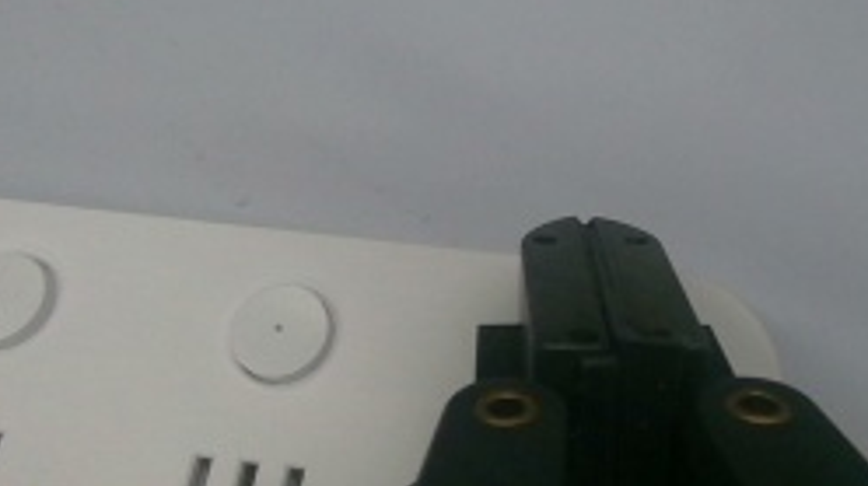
**Question:** If the picture were mirrored horizontally, on which side of the white power strip would the round button seen at (281, 319) show up, left or right?
[a] right
[b] left
**Answer:** [b] left

**Question:** Would the left-right distance between the white power strip and the round button seen at (281, 319) start shrinking if the white power strip rolled toward the right of the picture?
[a] yes
[b] no
**Answer:** [a] yes

